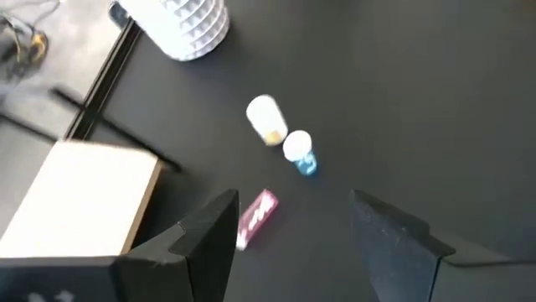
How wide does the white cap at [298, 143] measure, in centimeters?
Probably around 3.0 centimeters.
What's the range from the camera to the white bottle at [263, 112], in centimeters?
Estimated at 28.9 centimeters.
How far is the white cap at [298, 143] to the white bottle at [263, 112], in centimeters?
Looks like 5.5 centimeters.
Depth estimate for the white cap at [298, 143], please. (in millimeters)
The white cap at [298, 143] sits about 263 millimeters away.
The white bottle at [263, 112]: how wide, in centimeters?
It's about 3.3 centimeters across.
